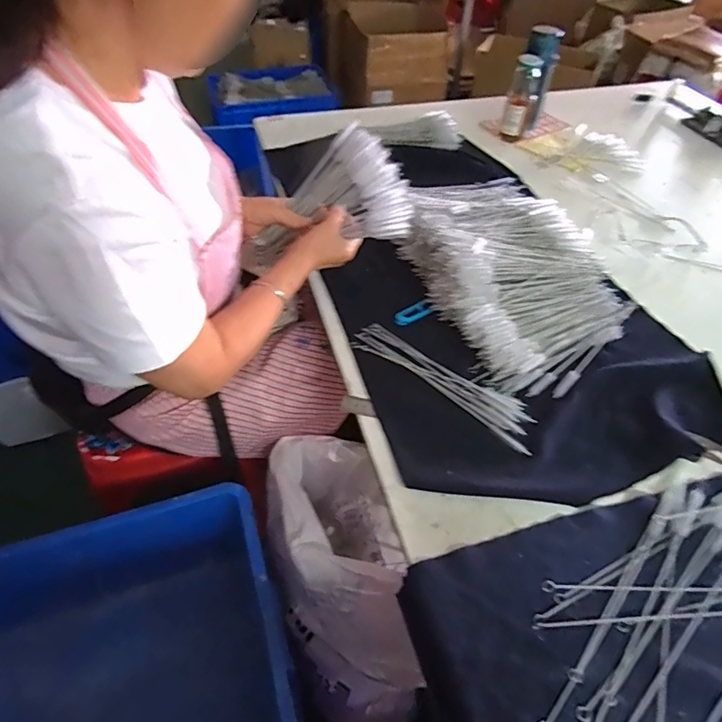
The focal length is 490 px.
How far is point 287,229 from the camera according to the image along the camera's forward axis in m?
0.75

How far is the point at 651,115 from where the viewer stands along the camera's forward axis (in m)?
1.17

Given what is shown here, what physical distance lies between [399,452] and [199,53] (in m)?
0.45

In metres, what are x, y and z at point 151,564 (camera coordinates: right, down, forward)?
(-0.349, 0.339, 0.812)

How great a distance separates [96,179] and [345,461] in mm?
601

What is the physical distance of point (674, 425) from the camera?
1.990 ft

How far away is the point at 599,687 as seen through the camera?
0.43 metres

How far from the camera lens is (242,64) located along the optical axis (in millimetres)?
2165

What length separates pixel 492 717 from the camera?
0.42m

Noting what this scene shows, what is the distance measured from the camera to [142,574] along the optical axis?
81.1 cm

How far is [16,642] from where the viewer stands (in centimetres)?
75.5

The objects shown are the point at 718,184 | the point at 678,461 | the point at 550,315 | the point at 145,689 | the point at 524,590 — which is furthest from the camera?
the point at 718,184

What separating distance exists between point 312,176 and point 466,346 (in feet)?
1.15

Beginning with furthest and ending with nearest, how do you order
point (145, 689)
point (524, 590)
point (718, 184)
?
1. point (718, 184)
2. point (145, 689)
3. point (524, 590)

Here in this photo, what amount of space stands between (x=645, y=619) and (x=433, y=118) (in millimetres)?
958

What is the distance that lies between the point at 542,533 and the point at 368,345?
1.057 ft

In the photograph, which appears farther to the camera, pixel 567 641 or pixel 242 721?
pixel 242 721

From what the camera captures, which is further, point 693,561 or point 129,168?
point 693,561

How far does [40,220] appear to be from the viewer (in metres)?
0.37

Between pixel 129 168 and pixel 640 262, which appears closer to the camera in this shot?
pixel 129 168

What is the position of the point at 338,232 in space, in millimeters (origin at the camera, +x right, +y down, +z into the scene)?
(-33, -184, 696)

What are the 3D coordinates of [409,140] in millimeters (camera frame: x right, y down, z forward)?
(102, -470, 1035)

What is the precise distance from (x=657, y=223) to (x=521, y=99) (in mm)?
385
